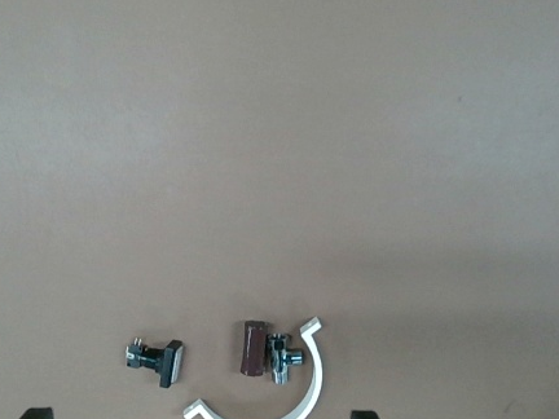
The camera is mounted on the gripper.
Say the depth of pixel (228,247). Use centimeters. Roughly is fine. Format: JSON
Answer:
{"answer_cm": 59}
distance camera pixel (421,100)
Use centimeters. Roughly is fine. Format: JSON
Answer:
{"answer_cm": 61}
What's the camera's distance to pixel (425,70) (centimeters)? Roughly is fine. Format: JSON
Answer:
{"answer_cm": 61}
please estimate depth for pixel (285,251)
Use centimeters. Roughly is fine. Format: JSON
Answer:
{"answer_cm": 60}
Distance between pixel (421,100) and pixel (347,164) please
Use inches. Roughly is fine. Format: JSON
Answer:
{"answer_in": 4}
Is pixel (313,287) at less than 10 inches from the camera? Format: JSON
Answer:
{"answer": false}
